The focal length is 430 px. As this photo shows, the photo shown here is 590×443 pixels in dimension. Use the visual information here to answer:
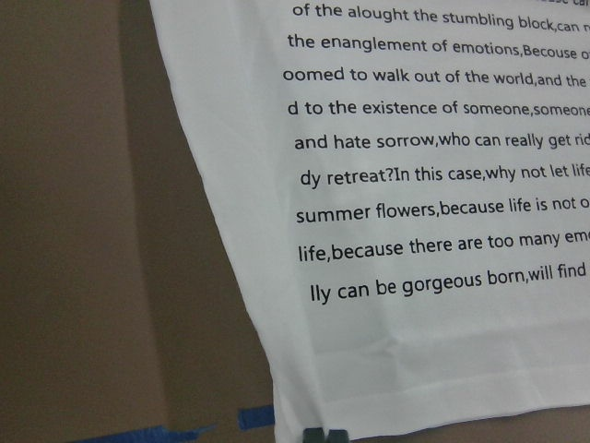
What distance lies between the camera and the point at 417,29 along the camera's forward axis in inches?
11.15

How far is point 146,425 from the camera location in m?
0.216

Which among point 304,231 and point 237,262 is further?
point 304,231

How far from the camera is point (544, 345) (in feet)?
0.849

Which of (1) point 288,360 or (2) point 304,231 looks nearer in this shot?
(1) point 288,360

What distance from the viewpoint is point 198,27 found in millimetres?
245

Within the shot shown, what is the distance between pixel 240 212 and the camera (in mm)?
218

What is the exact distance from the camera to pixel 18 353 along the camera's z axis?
212 mm

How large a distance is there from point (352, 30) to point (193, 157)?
5.16 inches

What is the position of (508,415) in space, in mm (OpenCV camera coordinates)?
(124, 111, 248)

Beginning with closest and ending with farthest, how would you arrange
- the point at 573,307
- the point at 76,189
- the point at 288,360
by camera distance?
the point at 288,360 < the point at 76,189 < the point at 573,307

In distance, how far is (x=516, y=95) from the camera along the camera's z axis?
288 millimetres

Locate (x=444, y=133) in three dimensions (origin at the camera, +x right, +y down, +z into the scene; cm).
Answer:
(9.5, -5.8, 27.3)

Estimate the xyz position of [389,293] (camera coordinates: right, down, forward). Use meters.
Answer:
(0.054, 0.040, 0.248)

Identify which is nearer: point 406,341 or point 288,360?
point 288,360

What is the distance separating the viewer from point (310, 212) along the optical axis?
0.249 m

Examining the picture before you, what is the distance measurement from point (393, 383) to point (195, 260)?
0.129 m

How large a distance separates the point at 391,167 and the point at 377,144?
0.65 inches

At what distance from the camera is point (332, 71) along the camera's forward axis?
0.877 ft

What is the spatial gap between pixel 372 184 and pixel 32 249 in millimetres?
190

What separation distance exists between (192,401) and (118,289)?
7.0 cm

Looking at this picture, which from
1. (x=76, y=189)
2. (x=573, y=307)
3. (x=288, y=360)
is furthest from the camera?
(x=573, y=307)

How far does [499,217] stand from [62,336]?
25.9 cm
